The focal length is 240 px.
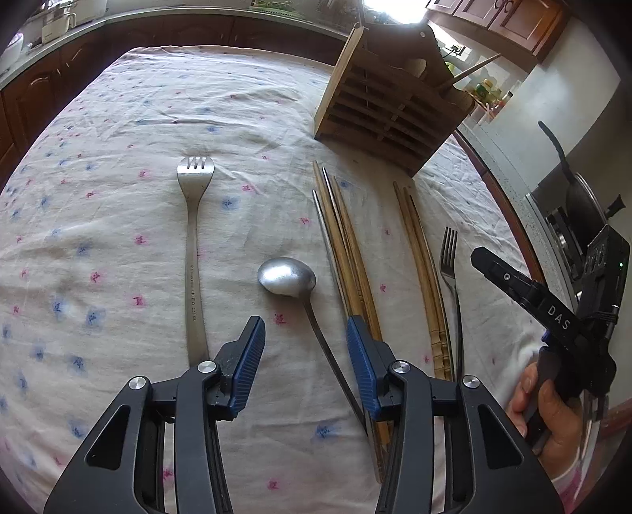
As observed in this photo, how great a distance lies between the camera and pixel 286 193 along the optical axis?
0.623 feet

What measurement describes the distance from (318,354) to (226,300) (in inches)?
2.46

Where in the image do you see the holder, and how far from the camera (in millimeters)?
[390, 107], 206 millimeters

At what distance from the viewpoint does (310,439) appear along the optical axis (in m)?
0.110

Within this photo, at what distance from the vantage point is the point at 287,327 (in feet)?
0.457

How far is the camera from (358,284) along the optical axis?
6.65 inches

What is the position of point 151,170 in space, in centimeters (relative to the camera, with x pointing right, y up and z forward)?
(-12.1, 7.0, 15.6)

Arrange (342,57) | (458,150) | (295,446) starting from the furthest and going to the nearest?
(458,150) → (342,57) → (295,446)

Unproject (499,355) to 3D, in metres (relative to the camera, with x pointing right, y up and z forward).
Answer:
(0.218, -0.107, 0.191)

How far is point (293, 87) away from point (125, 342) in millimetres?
373

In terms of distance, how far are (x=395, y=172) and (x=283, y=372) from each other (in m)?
0.256

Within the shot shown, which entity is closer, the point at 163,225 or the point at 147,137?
the point at 163,225

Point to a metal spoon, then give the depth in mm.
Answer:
(286, 275), 149 mm

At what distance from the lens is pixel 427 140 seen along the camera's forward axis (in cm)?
23.5

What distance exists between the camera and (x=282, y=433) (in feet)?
0.352

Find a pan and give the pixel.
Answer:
(580,206)

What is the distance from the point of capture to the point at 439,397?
2.52 inches

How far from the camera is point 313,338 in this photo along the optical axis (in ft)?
0.462

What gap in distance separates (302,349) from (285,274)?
1.83 inches

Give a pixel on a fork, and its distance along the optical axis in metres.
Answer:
(194, 253), 0.140 metres

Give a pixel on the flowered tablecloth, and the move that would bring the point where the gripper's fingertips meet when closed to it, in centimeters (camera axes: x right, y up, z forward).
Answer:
(119, 119), offset (-19.7, 18.4, 4.0)

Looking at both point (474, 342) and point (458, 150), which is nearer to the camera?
point (474, 342)
